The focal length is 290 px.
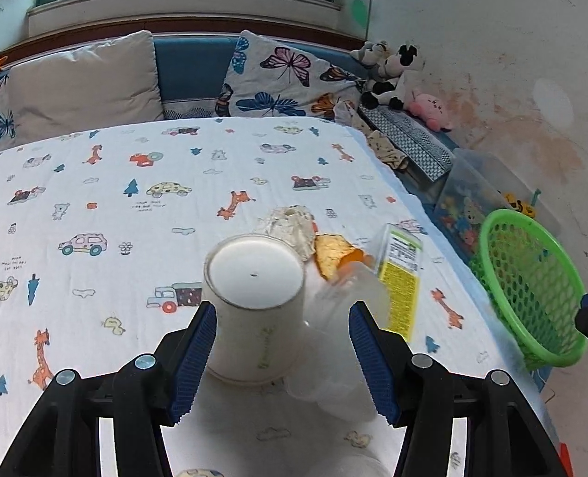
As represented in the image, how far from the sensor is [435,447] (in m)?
0.045

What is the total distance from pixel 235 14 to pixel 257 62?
81.0 centimetres

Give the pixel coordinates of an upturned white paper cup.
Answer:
(256,305)

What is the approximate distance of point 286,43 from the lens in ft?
3.455

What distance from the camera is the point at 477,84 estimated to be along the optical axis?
85.8cm

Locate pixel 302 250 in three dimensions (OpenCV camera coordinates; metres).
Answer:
(0.007, 0.010, 0.222)

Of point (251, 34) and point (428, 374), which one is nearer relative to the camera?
point (428, 374)

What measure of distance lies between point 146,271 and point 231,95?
940mm

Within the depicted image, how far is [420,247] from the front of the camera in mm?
234

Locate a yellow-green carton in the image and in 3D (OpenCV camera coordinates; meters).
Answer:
(402, 277), at (0.082, 0.029, 0.204)

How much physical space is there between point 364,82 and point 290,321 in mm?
1319

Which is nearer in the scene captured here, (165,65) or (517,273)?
(517,273)

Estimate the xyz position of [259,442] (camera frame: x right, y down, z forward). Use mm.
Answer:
(-20, 133, 150)

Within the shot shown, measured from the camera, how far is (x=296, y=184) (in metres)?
0.347

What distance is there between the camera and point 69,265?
198mm

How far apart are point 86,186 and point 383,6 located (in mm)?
1667

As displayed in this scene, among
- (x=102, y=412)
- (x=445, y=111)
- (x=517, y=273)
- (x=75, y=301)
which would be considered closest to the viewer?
(x=102, y=412)

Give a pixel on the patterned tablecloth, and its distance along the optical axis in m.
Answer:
(96,180), 0.277 m

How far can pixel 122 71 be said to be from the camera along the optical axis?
711 millimetres

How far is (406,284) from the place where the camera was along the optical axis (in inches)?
7.90
